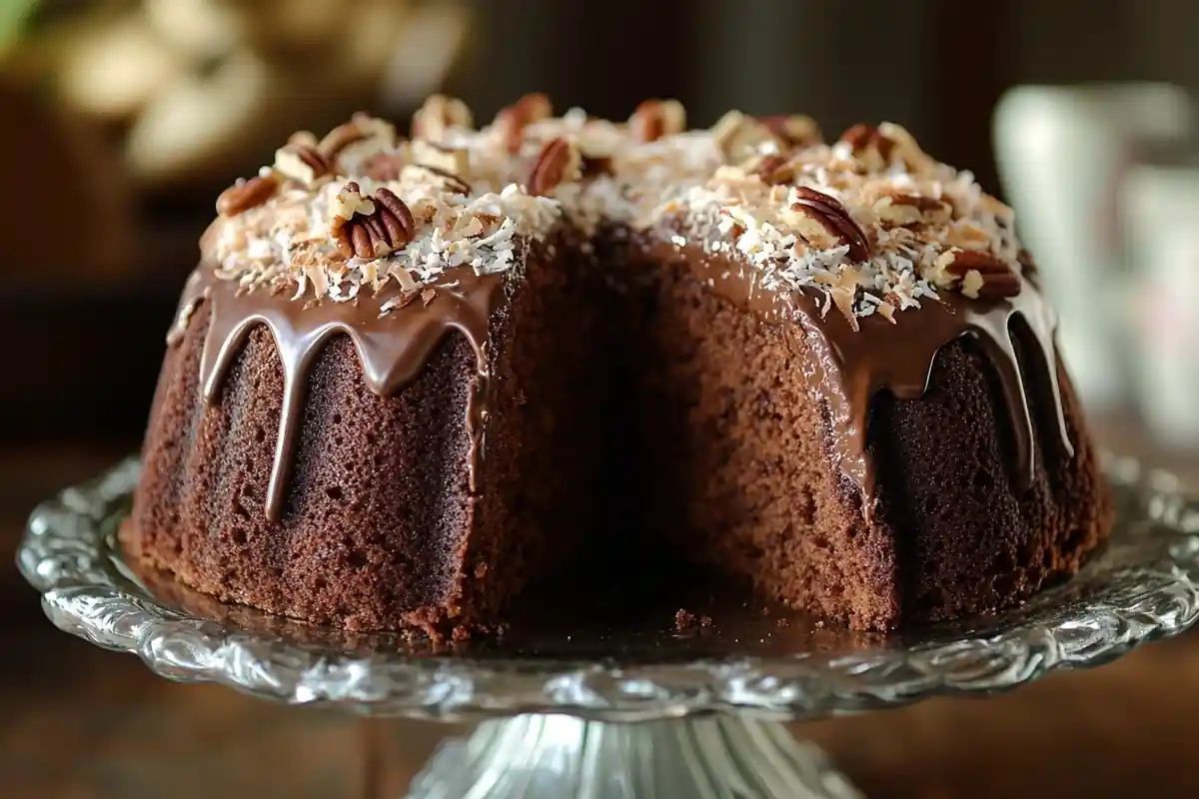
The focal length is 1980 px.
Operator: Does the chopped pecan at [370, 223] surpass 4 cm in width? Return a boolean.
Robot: false
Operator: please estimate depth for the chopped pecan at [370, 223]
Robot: Depth: 19.8 in.
